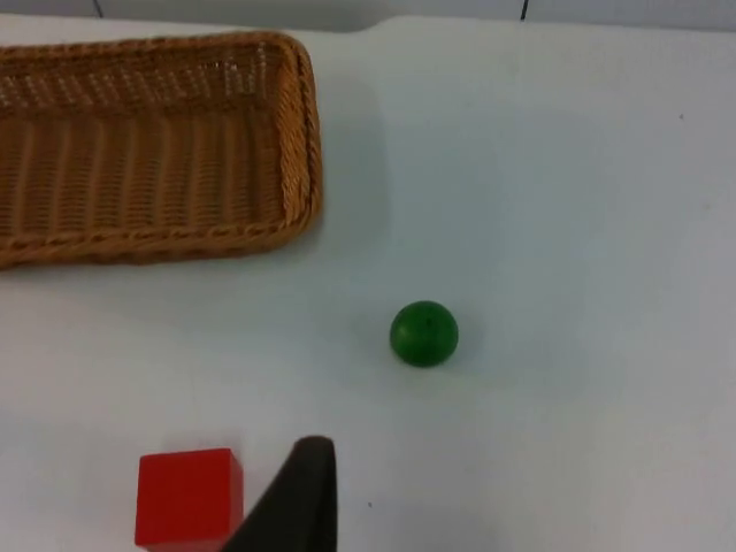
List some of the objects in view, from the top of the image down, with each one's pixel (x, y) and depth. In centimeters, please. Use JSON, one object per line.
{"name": "brown wicker basket", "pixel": [163, 148], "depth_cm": 54.6}
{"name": "green ball", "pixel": [423, 334], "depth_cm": 44.2}
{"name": "red cube", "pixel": [188, 501], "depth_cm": 37.4}

